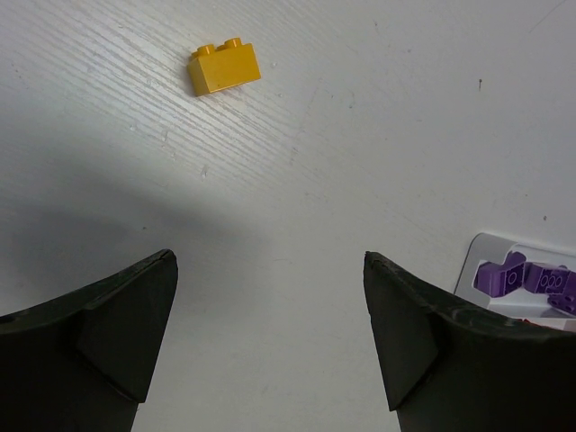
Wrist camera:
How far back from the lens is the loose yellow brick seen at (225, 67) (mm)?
Approximately 191 millimetres.
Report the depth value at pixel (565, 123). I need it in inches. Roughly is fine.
15 inches from the camera.
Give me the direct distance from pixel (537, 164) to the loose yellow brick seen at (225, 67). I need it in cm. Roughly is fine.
Just about 37 centimetres.
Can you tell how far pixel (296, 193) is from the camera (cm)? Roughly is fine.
The depth is 26 centimetres.
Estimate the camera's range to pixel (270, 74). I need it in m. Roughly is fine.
0.23 metres, roughly.
